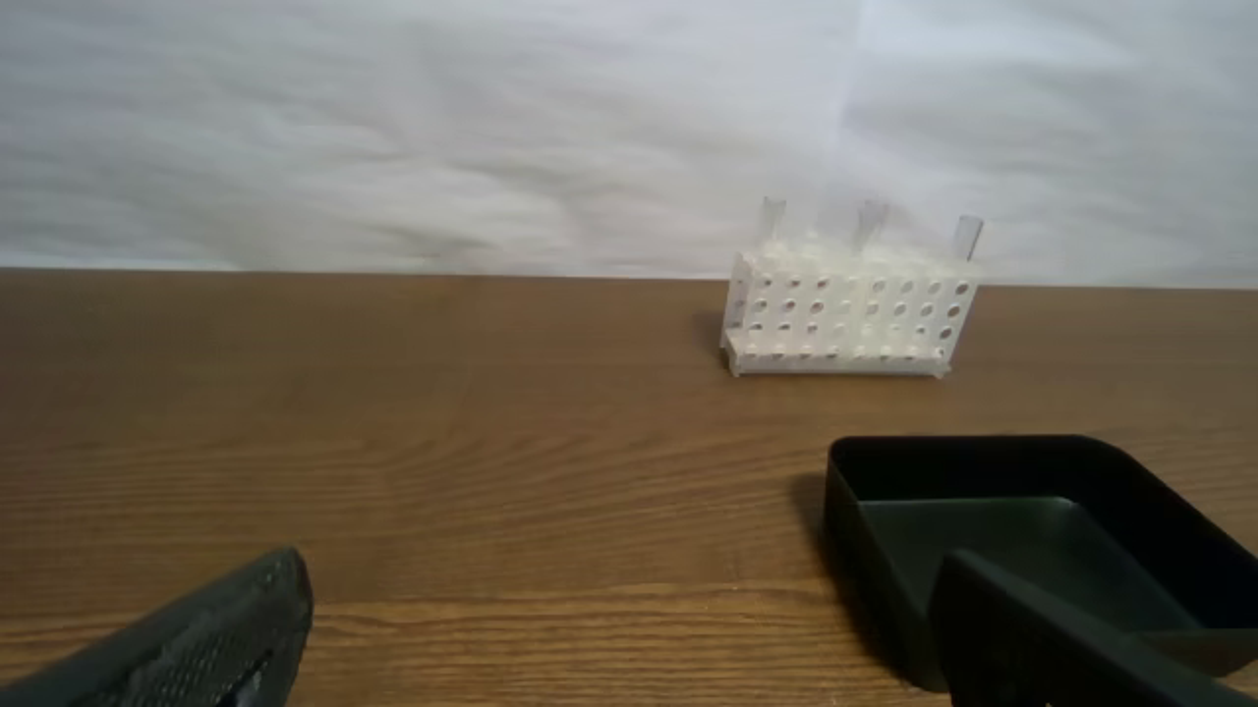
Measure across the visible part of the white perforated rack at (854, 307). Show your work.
True size ≈ 18.2 cm
Edges: (731, 287), (976, 292)
Size in the image = √((976 − 731)² + (292 − 287)²) = 245 px
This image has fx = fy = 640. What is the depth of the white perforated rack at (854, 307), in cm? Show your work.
Depth = focal length × true size / size in the image = 640 × 18.2 / 245 = 47.5 cm
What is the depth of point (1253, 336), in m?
0.621
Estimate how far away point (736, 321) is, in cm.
49.8
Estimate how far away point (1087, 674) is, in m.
0.066
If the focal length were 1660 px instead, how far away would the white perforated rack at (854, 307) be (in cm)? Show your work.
Depth = focal length × true size / size in the image = 1660 × 18.2 / 245 = 123.3 cm
